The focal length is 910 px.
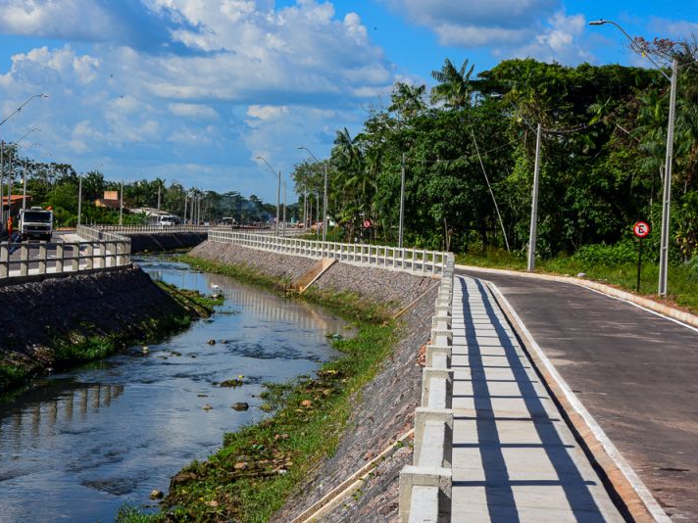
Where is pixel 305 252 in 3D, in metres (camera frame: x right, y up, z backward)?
(-2.92, 0.62, -60.72)

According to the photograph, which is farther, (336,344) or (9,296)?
(336,344)

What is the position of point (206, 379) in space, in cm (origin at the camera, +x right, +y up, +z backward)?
(-377, -313, -2402)

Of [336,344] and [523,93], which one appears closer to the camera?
[336,344]

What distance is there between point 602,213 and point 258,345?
33.0 m

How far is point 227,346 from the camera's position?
3064 cm

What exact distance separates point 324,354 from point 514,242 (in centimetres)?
3883

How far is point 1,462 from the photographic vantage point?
1535cm

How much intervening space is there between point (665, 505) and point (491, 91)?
212 feet

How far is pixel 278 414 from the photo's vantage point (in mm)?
19515

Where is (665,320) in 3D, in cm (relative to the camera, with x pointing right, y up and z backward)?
(849, -159, -2451)

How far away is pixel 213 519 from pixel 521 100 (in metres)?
52.2

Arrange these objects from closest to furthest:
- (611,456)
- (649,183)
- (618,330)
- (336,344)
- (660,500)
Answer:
1. (660,500)
2. (611,456)
3. (618,330)
4. (336,344)
5. (649,183)

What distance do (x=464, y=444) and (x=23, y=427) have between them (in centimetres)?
1120

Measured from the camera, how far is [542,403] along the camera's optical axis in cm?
1244

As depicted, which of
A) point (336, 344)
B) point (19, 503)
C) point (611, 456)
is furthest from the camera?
point (336, 344)

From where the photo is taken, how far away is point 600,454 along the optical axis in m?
9.77

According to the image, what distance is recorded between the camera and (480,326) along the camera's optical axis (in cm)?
2166

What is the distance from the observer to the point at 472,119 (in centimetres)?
6492

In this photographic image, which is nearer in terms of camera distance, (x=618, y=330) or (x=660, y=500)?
(x=660, y=500)

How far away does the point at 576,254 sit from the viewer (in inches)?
2150

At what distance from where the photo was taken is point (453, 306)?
26.6 meters

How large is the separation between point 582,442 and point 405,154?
53.3m
